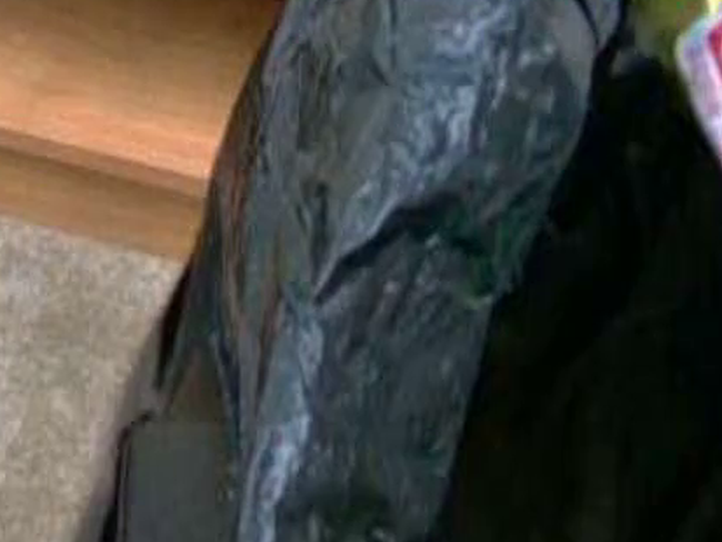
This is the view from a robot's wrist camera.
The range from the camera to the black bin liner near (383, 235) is ninety-eight millimetres.
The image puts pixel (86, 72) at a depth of six hundred thirteen millimetres.
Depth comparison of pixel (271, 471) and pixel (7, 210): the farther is pixel (7, 210).
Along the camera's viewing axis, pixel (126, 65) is six hundred twenty-nine millimetres out.
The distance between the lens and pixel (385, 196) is ninety-eight millimetres.
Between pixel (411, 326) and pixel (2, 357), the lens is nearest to pixel (411, 326).
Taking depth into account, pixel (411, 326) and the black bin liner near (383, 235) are nine millimetres apart.
